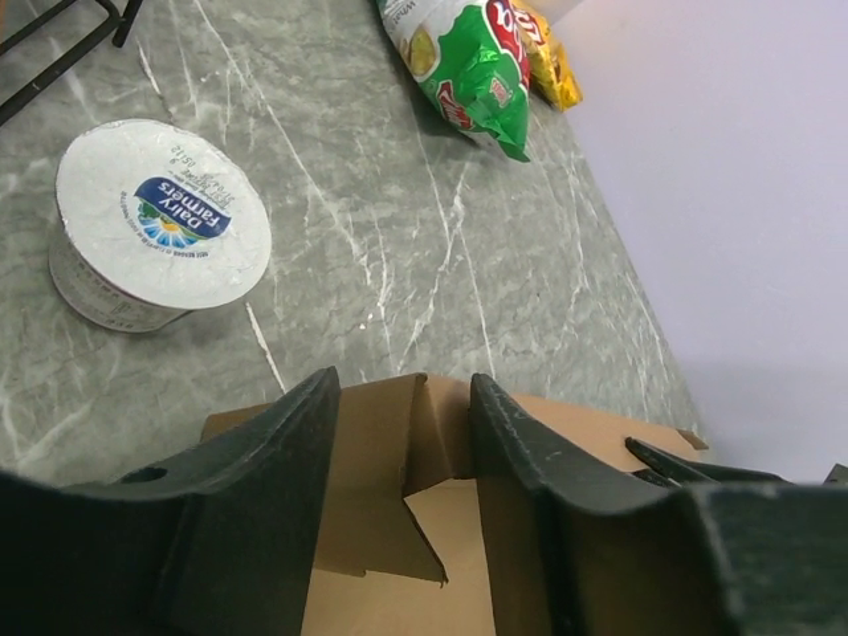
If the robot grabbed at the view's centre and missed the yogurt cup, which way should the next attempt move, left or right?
Left.
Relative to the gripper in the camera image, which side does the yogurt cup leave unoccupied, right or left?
Right.
